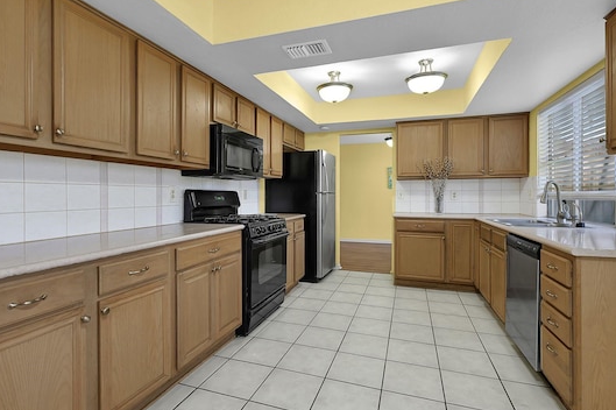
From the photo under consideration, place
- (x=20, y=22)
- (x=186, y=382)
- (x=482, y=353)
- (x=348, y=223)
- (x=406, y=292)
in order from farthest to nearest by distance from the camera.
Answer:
(x=348, y=223) → (x=406, y=292) → (x=482, y=353) → (x=186, y=382) → (x=20, y=22)

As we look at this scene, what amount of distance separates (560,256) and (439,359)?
1.06 metres

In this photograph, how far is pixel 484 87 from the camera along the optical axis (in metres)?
2.91

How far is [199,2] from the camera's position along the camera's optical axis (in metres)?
1.95

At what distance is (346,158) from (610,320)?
20.9ft

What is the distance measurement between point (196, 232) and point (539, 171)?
12.5 feet

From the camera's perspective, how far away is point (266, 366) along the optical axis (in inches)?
83.3

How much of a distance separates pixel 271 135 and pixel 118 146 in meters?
2.18

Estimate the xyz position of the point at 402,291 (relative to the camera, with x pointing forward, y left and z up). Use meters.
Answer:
(3.80, -1.14, -1.05)

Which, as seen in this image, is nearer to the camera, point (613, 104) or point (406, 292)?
point (613, 104)

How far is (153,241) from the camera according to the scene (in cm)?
166

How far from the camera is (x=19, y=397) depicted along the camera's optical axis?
3.59ft

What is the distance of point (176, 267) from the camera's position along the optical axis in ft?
6.08

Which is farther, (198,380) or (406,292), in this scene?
(406,292)

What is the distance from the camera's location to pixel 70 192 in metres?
1.83

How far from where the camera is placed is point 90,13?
64.7 inches

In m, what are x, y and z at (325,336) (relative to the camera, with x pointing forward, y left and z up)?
(2.57, -0.14, -1.07)

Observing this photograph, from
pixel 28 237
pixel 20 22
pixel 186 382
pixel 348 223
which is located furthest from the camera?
pixel 348 223

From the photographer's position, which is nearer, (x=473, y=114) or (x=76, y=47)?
(x=76, y=47)

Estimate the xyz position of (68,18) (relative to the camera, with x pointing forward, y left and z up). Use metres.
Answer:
(1.53, 1.20, 0.94)

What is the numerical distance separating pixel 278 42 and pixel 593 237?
235 centimetres

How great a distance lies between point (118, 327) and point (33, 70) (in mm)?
1246

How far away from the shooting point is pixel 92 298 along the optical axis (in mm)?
1352
